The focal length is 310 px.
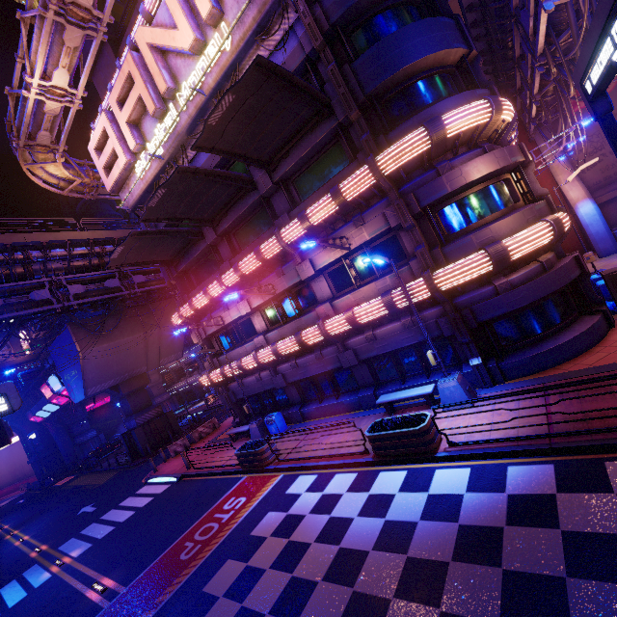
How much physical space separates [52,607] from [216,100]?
847 inches

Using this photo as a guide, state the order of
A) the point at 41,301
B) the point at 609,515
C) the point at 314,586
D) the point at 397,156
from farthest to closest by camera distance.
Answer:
the point at 41,301
the point at 397,156
the point at 314,586
the point at 609,515

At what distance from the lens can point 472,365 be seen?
11.4 metres

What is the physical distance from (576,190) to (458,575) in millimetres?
27593

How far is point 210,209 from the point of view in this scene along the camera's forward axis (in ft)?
53.8

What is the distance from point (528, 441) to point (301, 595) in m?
6.48

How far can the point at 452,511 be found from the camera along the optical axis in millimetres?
7008

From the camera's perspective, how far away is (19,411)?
149 ft

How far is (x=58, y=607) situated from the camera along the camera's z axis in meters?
10.8

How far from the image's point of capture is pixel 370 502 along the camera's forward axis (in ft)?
28.1

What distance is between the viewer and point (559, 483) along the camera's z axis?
6441 mm

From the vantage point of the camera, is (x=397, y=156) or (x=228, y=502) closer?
(x=397, y=156)

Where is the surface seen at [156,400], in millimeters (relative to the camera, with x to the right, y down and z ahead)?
(-28162, 17076, 57219)

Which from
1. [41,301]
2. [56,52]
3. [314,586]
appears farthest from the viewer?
[41,301]

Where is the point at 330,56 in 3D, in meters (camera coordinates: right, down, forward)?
(0.83, -9.61, 11.77)

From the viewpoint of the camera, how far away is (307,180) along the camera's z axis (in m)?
14.5

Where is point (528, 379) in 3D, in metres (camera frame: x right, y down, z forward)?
(7.57, 2.44, 10.60)

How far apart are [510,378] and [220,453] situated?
53.3 ft

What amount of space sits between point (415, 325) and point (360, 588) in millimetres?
8712

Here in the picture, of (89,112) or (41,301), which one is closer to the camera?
(41,301)

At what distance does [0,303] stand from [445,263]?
27.7 meters

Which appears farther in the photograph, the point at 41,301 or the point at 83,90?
the point at 41,301

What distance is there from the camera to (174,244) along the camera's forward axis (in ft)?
60.5
